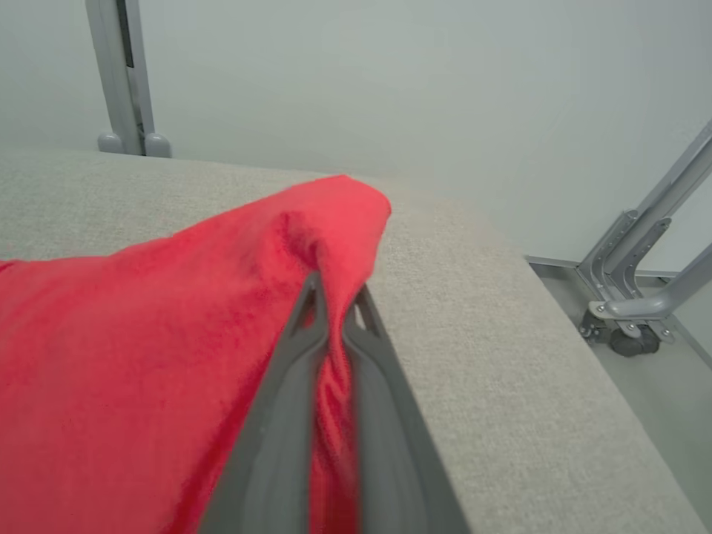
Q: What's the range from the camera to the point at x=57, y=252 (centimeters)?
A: About 20.2 centimeters
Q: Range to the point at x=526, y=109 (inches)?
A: About 25.4 inches
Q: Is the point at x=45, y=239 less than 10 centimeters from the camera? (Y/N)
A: N
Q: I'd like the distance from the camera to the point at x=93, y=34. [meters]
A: About 0.463 meters
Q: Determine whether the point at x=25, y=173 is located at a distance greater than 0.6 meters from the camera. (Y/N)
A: N
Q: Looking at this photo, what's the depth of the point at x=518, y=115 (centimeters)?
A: About 65.1 centimeters
